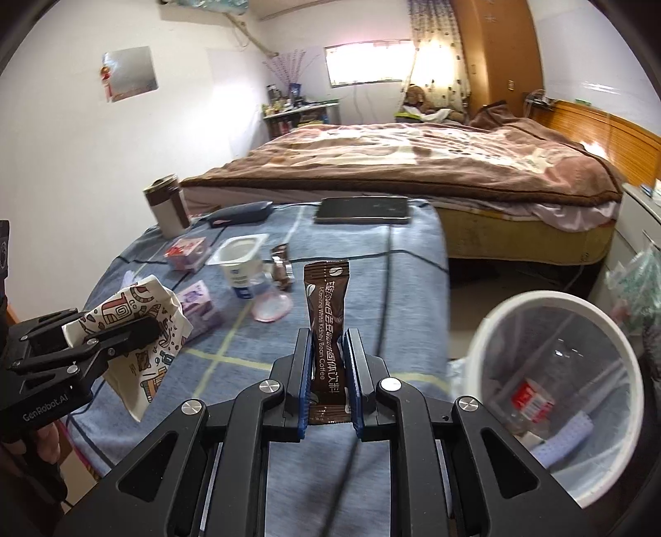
**How much more depth does point (514, 207) have than point (281, 244) (meters)?**
0.196 m

**depth from camera for point (186, 405)
In meters, please.**
0.064 m

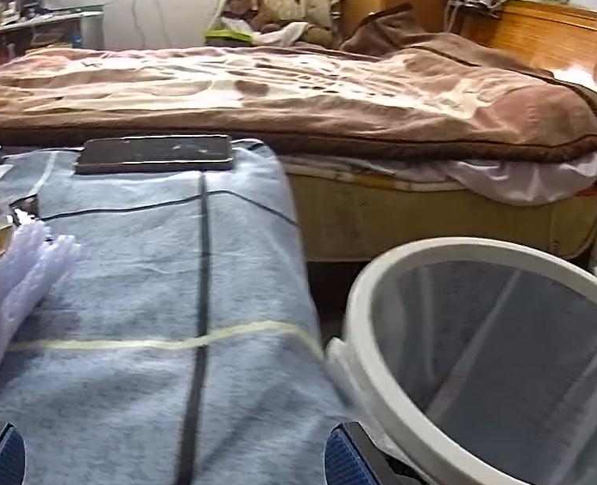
**How much more depth does point (323, 161) have than point (211, 152) (meters)?**
0.356 m

**depth from camera for point (272, 475)
In meters, please.**
0.167 m

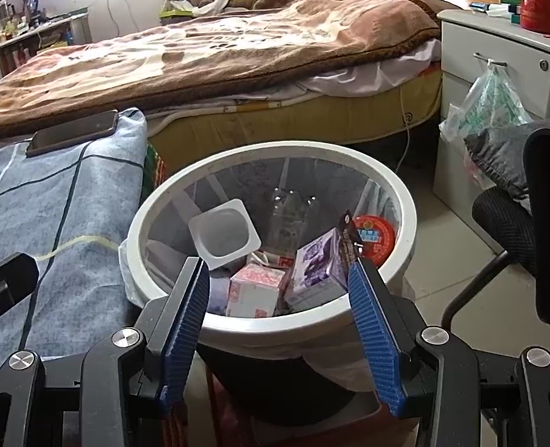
**How much more depth does point (381, 104) have than point (167, 205) (meters)?**
0.547 m

**depth from camera for point (486, 160)
In meters, please.**
0.445 m

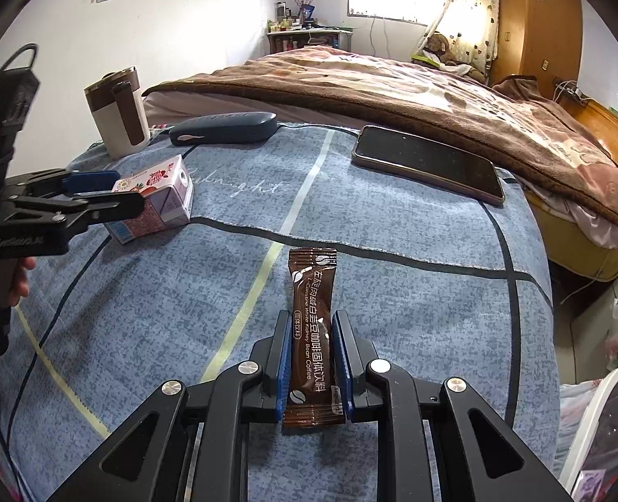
**depth from camera for point (244, 163)
In meters, please.**
0.225 m

